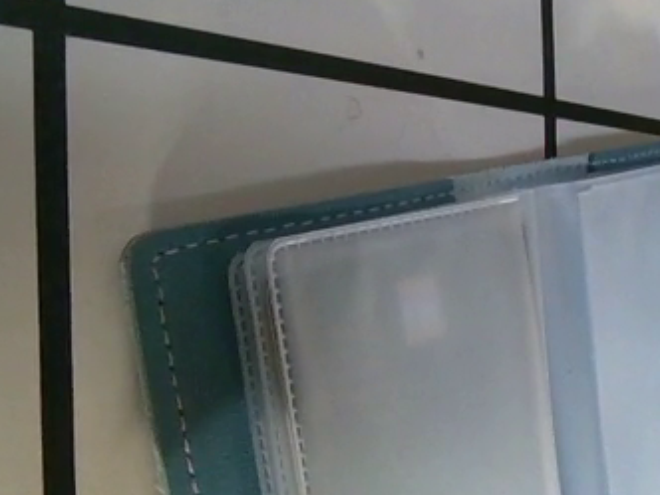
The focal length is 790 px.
<question>Estimate depth: the spot at pixel (615, 167). Answer in cm. No need to be exact.</question>
<answer>16 centimeters</answer>
<question>Estimate depth: the spot at pixel (448, 219). Answer in cm. No need to be exact.</question>
<answer>13 centimeters</answer>
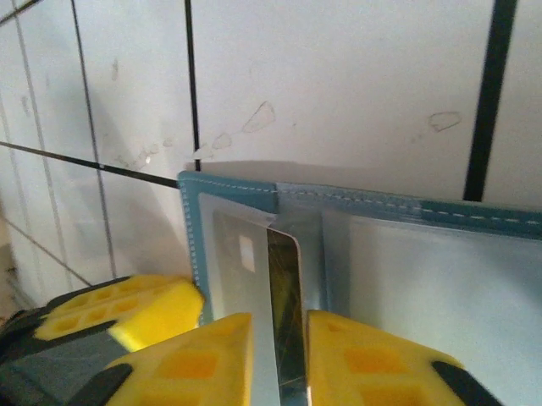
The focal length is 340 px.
<question>Estimate depth: the spot at pixel (239, 146). Answer in cm. No need to be exact.</question>
<answer>12 centimeters</answer>
<question>Estimate depth: the spot at pixel (110, 310). Answer in cm. No need to be exact.</question>
<answer>14 centimeters</answer>
